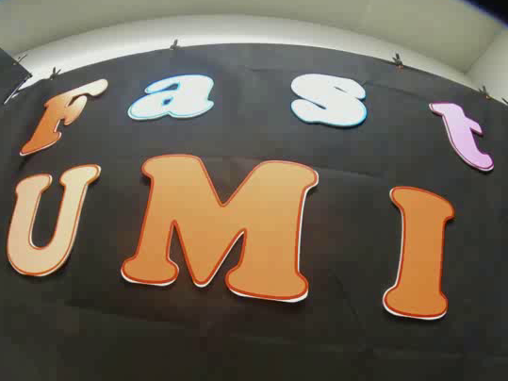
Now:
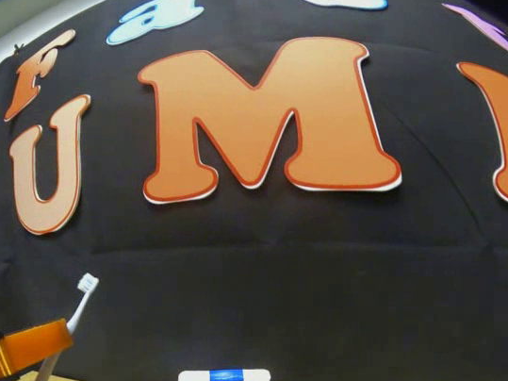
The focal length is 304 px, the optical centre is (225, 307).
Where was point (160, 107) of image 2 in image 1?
[151, 203]
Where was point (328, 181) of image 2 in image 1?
[253, 290]
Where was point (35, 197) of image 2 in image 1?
[28, 240]
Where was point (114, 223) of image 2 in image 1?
[91, 286]
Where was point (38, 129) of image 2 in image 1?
[48, 179]
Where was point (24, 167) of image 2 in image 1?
[26, 209]
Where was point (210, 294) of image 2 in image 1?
[150, 356]
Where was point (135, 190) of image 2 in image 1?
[115, 265]
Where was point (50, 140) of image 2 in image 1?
[56, 195]
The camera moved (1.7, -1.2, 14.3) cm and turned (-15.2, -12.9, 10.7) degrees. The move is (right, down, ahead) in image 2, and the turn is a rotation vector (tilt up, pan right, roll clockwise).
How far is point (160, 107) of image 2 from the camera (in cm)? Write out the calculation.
In image 1: (151, 203)
Lens distortion: too large to triangulate
Depth: about 35.0 cm
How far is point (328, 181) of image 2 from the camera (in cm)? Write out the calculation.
In image 1: (253, 290)
Lens distortion: too large to triangulate
Depth: about 32.5 cm
